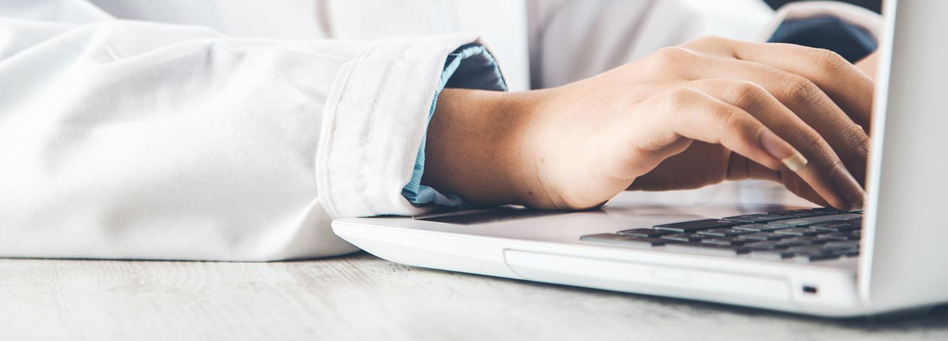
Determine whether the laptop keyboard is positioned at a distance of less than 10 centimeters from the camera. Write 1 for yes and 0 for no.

0

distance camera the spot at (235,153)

Approximately 42.4 centimeters.

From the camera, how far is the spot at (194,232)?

Approximately 42.3 centimeters.

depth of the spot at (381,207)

Approximately 41.5 centimeters.

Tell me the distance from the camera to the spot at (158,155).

Approximately 42.7 centimeters.

